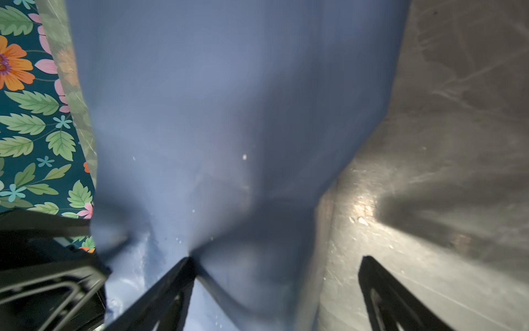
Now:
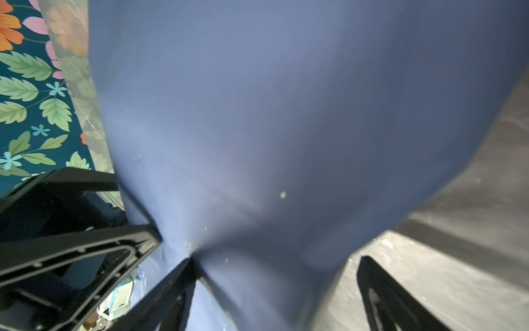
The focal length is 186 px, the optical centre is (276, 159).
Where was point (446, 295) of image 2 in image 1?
[420, 264]
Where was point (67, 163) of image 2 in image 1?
[69, 192]
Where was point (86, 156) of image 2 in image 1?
[88, 184]
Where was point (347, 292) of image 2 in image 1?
[336, 280]
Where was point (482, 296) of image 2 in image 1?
[450, 259]
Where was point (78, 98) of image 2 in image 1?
[82, 129]
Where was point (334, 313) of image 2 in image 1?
[326, 305]
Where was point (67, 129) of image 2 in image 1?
[71, 159]
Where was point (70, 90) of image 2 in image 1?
[75, 121]
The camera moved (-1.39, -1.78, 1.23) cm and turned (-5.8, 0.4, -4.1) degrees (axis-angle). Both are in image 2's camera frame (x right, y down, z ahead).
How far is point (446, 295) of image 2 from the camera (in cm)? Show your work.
Match in image 1: (420, 264)
Lens distortion: small, but non-square pixels can throw off triangulation
Estimated depth ≈ 10.1 cm
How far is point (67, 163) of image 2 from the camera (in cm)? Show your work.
Match in image 1: (69, 192)
Lens distortion: small
With the camera's turn undone = (69, 192) rotated by (5.8, -0.4, 4.1) degrees = (67, 158)
Parallax in y = 158 - 163 = -5 px, too small to triangulate
Estimated depth ≈ 51.2 cm
